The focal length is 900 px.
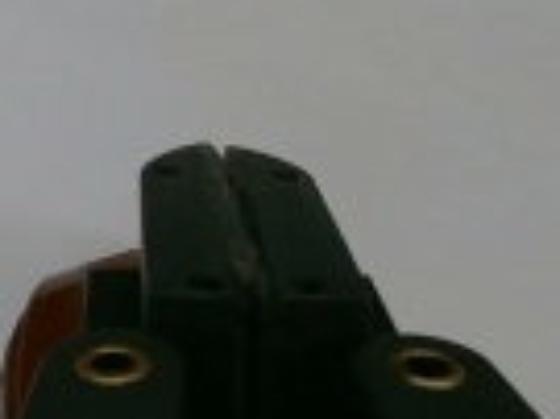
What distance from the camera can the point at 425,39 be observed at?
230 millimetres

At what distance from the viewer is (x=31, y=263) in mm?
172

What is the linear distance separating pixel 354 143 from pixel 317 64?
0.99 inches

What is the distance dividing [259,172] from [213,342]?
0.04m

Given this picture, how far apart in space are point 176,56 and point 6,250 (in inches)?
2.62

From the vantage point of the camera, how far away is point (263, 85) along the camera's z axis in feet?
0.69

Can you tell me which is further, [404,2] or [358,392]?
[404,2]

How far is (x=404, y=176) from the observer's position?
201 millimetres

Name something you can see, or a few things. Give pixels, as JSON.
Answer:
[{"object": "brown capsule", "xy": [47, 329]}]

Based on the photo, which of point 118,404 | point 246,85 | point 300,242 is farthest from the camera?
point 246,85

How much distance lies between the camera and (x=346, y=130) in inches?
8.15

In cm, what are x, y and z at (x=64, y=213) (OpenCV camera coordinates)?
(-4.4, 0.1, 18.0)

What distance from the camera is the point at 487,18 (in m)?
0.24

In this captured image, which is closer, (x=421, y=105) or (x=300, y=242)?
(x=300, y=242)

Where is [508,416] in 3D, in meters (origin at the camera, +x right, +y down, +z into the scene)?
(0.017, 0.016, 0.072)

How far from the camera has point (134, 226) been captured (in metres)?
0.18

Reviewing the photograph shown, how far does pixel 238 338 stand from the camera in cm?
8.3
